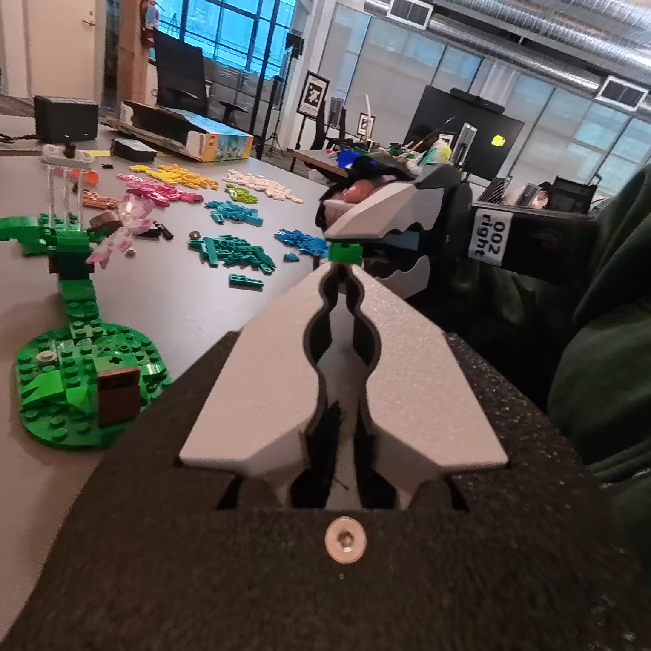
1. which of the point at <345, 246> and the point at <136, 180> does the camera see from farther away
The point at <136, 180>.
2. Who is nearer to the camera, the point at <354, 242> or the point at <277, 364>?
The point at <277, 364>.
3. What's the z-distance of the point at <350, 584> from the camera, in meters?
Approx. 0.05 metres.
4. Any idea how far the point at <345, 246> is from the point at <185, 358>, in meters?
Approx. 0.14 metres.
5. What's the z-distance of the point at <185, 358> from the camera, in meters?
Approx. 0.23 metres.
